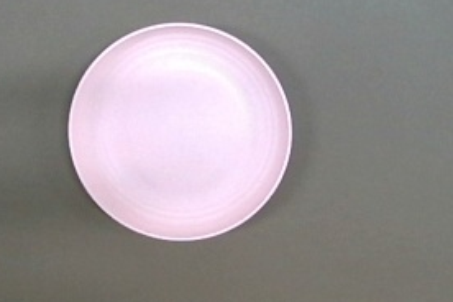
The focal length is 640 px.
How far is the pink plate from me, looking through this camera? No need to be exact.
Around 575 millimetres

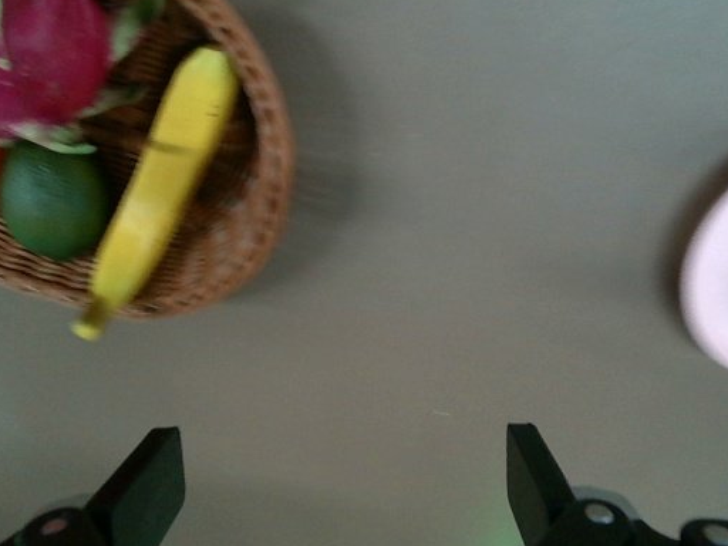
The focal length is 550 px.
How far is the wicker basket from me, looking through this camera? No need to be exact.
Around 374 millimetres

